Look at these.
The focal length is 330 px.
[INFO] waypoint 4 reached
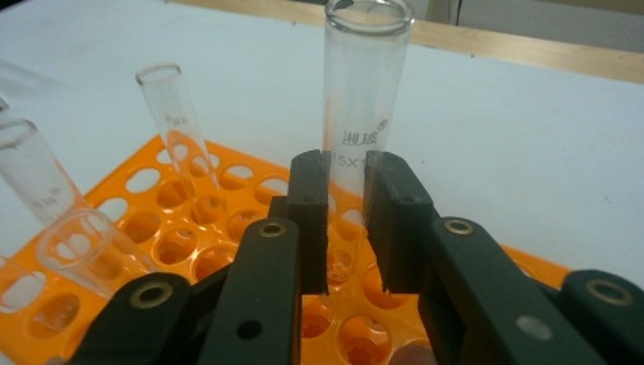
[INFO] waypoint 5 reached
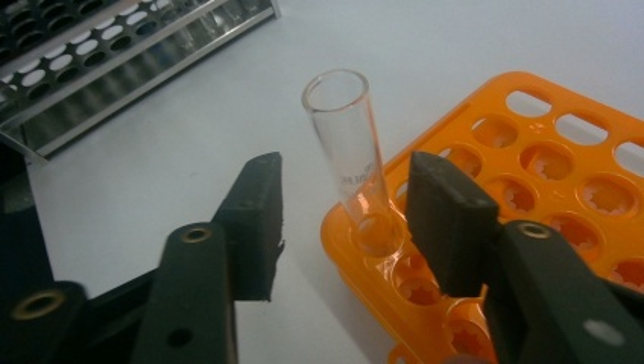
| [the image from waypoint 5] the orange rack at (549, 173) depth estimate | 12.6 centimeters |
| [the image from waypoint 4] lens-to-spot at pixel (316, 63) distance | 33.0 centimeters |
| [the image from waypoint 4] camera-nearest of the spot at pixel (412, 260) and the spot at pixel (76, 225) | the spot at pixel (412, 260) |
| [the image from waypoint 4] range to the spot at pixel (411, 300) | 12.6 centimeters |
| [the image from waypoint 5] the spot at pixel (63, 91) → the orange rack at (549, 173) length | 31.1 centimeters |
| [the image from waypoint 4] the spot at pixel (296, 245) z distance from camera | 6.8 centimeters |
